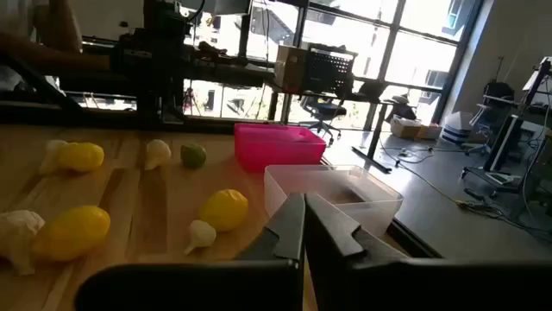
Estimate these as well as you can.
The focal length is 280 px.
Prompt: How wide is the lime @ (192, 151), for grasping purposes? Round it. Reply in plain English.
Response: The physical width of the lime @ (192, 151) comes out to 4 cm.

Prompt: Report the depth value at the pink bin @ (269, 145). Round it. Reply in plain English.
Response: In camera coordinates, the pink bin @ (269, 145) has a depth of 55 cm.

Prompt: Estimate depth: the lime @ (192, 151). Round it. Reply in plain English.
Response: The lime @ (192, 151) is at a depth of 53 cm.

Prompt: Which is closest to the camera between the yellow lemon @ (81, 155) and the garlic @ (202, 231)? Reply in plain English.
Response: Looking at the yellow lemon @ (81, 155) and the garlic @ (202, 231), the camera sits closer to the garlic.

